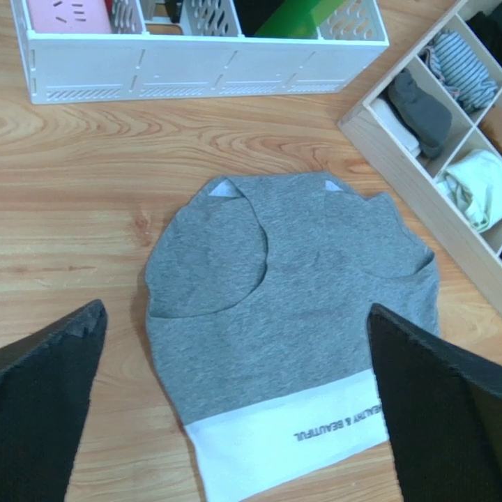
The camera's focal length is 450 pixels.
Claim one: the garment seen at 477,185 is bigger than the grey cloth seen at 279,255. Claim two: the grey cloth seen at 279,255 is bigger than the garment seen at 477,185. Which claim is false, claim one or claim two?
=> claim one
Panning which way, left or right, would bring the garment seen at 477,185 through the centre of the view before it exits?
=> right
Is a small cleared corner of the counter enough for the grey cloth seen at 279,255 if it's enough for the garment seen at 477,185?
=> no
